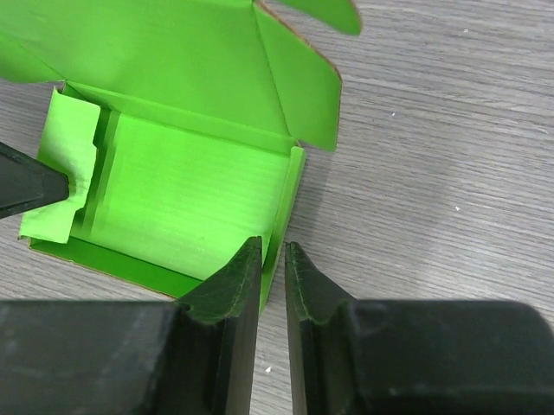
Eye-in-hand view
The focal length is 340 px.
(1) Can you tell how far pixel (323, 282) is from the camera, in centimeters?
Solution: 9.6 cm
(2) Who's farther from the camera here, pixel (428, 41) or pixel (239, 39)?
Solution: pixel (428, 41)
(3) Where along the depth axis is pixel (509, 392), counting from the camera, in centimeters?
Solution: 3.0 cm
(4) In terms of distance to the camera, which is greater: pixel (262, 111) or pixel (384, 205)?
Solution: pixel (384, 205)
(5) the depth at pixel (183, 276), in centimeters?
Solution: 17.4 cm
(6) How far are pixel (239, 39) and pixel (323, 282) from each other, in centimeters?
Solution: 6.9 cm
(7) Give an estimate of the distance between pixel (262, 111) and pixel (183, 276). Report lengths in centimeters.
Solution: 9.6 cm
